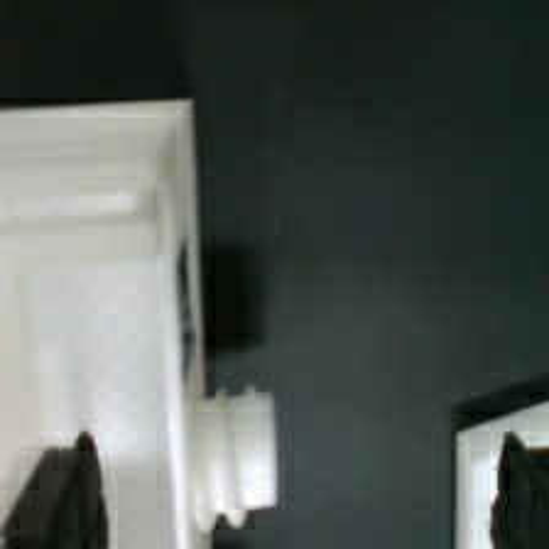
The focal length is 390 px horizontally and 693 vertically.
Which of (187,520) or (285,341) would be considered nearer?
(187,520)

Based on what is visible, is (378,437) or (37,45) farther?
(378,437)

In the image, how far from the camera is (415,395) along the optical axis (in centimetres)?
16.3

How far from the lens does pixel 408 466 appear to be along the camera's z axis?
6.67 inches

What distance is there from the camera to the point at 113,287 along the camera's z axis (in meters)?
0.144

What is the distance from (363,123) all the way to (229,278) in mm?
59

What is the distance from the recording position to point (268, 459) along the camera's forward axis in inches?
4.61

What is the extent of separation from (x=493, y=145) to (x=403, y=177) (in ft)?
0.113

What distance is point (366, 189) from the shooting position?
14.4 cm

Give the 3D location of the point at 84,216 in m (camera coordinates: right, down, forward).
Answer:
(-0.069, -0.011, 0.138)

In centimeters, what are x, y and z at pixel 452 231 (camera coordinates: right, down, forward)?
(6.7, -0.8, 15.0)

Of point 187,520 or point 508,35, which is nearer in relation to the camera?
point 187,520

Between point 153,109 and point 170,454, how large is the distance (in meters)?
0.079

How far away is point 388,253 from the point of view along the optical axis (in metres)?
0.150

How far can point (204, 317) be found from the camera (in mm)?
149

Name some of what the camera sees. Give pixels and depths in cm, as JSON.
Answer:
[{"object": "small round knob", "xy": [238, 449], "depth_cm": 11.6}]

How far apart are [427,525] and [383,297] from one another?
0.225 ft

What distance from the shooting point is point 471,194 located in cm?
14.8
